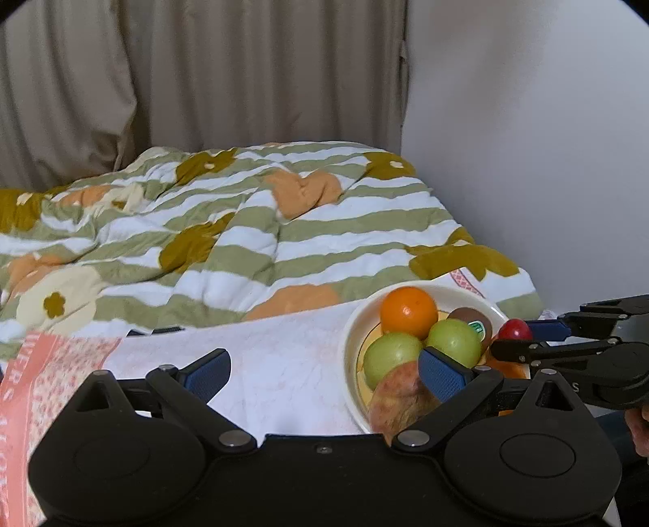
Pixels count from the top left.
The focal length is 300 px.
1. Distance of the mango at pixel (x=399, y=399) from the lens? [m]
0.17 m
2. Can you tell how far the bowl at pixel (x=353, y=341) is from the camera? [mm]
277 mm
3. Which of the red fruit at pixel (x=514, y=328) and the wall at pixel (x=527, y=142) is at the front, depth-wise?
the red fruit
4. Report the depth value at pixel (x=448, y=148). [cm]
94 cm
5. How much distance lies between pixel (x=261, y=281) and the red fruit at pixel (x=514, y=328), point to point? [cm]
48 cm
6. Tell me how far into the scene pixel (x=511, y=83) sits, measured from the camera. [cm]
58 cm
